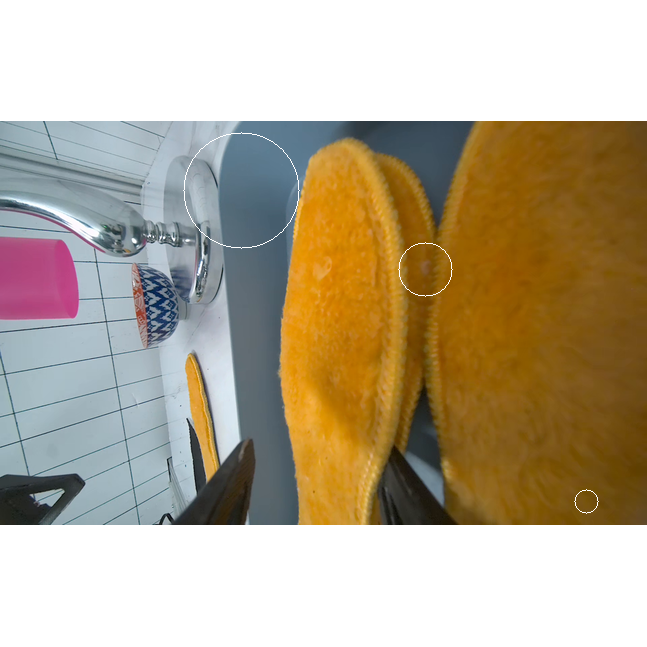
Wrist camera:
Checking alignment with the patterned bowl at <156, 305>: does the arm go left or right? Left
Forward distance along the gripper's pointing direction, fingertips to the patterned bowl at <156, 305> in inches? About 8.5 inches
